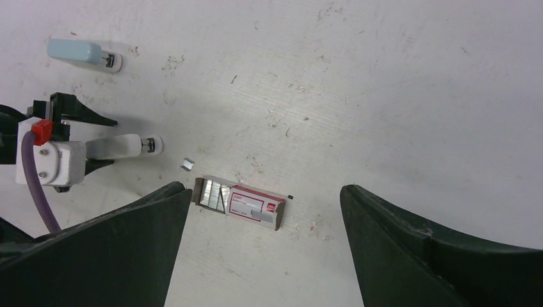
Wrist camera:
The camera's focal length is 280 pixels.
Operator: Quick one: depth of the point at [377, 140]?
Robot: 12.3 inches
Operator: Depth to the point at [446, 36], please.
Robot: 11.4 inches
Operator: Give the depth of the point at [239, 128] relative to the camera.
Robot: 14.1 inches
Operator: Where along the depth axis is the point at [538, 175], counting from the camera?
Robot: 10.6 inches
